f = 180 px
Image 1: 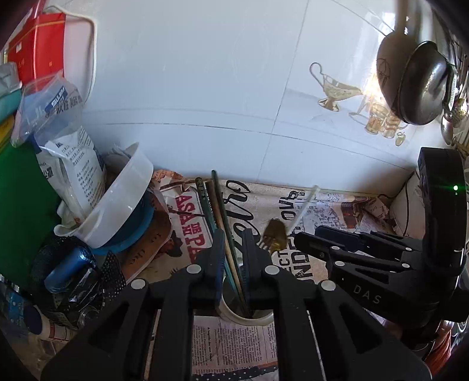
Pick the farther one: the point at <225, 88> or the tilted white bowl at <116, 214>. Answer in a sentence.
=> My answer is the point at <225, 88>.
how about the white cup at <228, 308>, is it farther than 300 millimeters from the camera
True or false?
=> False.
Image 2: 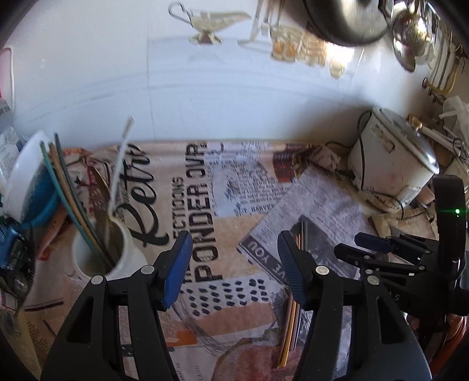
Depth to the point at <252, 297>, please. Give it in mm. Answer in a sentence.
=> It's roughly 239 millimeters from the lens.
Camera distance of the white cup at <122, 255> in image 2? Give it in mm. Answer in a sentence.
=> The camera is 163 millimeters from the white cup at <122, 255> in image 2.
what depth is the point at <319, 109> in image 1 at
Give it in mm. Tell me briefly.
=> 293 millimeters from the camera.
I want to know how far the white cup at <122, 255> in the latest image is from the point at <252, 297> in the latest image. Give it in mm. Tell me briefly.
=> About 190 millimeters, straight-line.
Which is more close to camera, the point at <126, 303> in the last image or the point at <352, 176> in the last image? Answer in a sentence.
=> The point at <126, 303> in the last image is in front.
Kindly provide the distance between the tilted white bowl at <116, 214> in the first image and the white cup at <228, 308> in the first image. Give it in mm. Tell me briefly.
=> About 176 millimeters, straight-line.
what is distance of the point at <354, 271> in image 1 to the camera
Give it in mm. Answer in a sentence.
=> I'd say 86 millimeters.
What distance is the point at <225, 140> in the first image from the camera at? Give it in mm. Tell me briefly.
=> Roughly 333 millimeters from the viewpoint.
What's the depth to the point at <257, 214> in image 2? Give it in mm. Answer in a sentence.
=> That's 336 millimeters.
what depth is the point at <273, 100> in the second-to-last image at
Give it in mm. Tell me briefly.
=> 282 millimeters from the camera.
